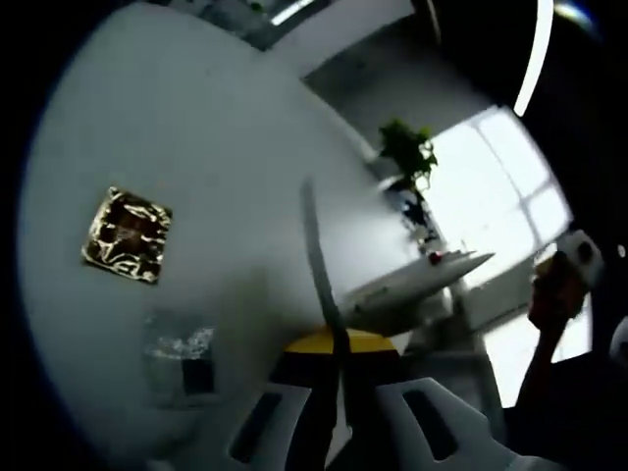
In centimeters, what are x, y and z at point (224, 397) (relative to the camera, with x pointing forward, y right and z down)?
(9.5, -7.2, 10.3)

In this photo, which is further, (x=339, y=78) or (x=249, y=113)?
(x=339, y=78)

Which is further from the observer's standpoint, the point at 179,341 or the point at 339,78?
the point at 339,78

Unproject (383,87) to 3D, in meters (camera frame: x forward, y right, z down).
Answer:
(2.062, 0.638, -1.948)

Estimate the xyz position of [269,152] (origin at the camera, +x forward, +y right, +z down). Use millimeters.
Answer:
(287, -96, -135)

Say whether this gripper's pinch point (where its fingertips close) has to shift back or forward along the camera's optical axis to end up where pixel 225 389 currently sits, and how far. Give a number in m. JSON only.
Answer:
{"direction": "back", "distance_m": 0.025}

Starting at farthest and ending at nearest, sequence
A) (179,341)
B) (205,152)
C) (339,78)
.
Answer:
(339,78) → (205,152) → (179,341)

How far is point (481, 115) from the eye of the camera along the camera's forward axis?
163.4 centimetres

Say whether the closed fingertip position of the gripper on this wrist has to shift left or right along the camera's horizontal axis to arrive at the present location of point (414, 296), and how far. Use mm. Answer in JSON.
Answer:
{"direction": "right", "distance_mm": 79}

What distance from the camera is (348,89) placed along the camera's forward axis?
222.0 cm

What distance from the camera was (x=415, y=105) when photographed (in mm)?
1965

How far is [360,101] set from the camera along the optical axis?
2.218 m

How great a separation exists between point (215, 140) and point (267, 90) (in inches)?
13.60

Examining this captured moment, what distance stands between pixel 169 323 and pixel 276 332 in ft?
0.295

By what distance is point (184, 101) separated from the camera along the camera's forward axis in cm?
17.4

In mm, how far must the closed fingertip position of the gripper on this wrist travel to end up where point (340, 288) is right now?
146

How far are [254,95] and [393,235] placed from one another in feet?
1.873

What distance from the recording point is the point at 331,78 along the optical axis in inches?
87.49

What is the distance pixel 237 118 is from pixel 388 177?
0.825m

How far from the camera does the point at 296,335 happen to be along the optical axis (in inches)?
6.93

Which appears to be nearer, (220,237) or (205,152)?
(220,237)

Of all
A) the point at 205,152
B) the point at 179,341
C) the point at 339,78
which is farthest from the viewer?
the point at 339,78

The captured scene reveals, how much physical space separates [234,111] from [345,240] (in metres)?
0.290

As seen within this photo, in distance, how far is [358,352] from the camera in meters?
0.079

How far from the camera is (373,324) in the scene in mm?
211

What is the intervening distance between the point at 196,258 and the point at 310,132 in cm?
47.7

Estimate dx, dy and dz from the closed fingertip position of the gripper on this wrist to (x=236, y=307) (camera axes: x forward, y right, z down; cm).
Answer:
(1.9, -7.1, 0.0)
